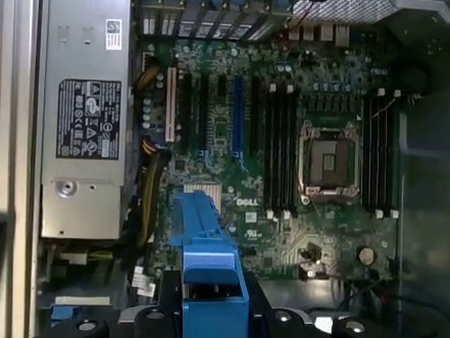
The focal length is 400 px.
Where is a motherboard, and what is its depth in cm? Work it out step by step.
Pixel: (281, 128)
Edge pixels: (271, 41), (271, 278)
Size in the image = 278 - 41 = 237 px
True size ≈ 28.7 cm
Depth = focal length × true size / size in the image = 400 × 28.7 / 237 = 48.4 cm
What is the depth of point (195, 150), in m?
0.48
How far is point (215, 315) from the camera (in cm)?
10.5
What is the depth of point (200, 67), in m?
0.48
